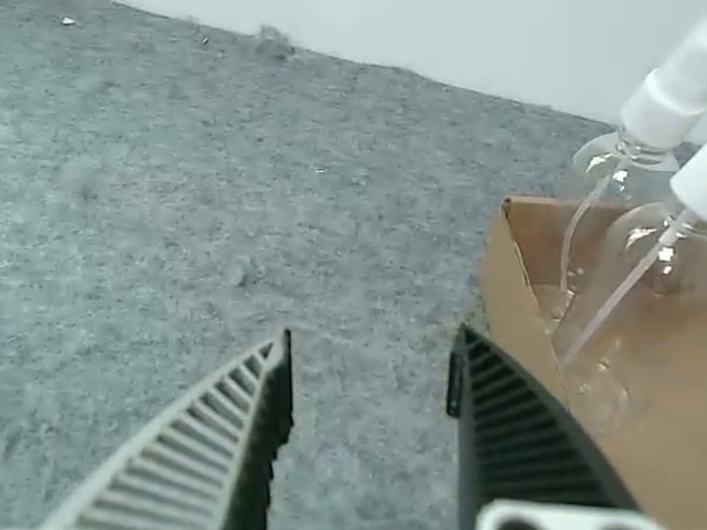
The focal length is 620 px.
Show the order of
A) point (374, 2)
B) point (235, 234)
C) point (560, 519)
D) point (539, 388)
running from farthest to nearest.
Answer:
point (374, 2)
point (235, 234)
point (539, 388)
point (560, 519)

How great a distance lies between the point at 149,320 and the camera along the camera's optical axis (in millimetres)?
275

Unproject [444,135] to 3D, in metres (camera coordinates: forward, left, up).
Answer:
(0.411, -0.061, 0.086)

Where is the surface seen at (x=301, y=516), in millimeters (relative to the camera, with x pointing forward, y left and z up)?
(220, 18, -88)

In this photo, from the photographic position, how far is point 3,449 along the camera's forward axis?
0.23m

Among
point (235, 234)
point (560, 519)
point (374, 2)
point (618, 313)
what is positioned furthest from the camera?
point (374, 2)

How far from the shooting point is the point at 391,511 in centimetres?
22.5

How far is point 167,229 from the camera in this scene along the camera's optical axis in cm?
31.8

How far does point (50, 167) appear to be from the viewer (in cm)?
34.4

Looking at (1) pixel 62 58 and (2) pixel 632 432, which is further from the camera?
(1) pixel 62 58

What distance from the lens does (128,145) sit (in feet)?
1.20

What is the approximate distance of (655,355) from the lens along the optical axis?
290 millimetres

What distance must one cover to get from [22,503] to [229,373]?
0.15 meters

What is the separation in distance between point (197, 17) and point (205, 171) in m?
0.20

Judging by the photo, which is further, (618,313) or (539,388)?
(618,313)

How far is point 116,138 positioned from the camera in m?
0.37

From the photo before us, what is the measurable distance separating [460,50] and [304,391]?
0.986ft

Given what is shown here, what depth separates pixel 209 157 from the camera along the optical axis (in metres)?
0.37

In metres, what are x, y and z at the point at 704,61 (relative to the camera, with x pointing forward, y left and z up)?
(0.188, -0.108, 0.063)

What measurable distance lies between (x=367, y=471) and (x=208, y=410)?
14.6 cm

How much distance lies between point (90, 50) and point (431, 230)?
0.936 feet

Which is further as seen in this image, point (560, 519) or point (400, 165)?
point (400, 165)

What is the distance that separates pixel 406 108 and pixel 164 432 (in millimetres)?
367
